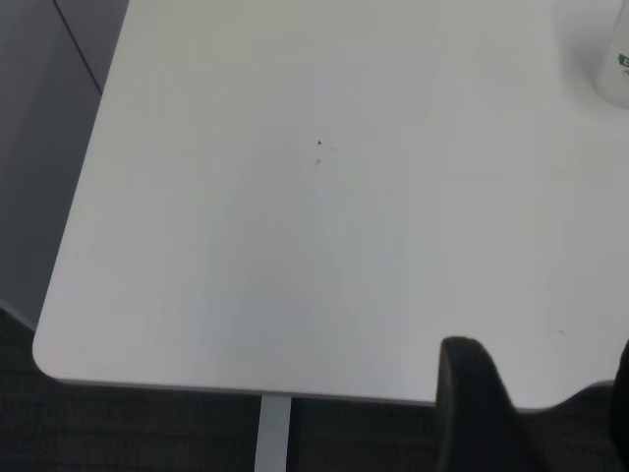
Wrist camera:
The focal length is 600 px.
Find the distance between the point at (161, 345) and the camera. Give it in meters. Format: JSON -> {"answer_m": 0.470}
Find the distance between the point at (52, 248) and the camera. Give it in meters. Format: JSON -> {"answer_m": 1.088}
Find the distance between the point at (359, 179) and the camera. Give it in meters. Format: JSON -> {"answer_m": 0.539}
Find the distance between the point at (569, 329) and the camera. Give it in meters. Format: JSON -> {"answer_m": 0.471}
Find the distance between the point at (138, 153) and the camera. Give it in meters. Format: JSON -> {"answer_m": 0.556}
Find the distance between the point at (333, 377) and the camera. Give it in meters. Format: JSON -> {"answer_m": 0.456}
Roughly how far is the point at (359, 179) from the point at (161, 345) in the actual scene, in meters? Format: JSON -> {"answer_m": 0.220}
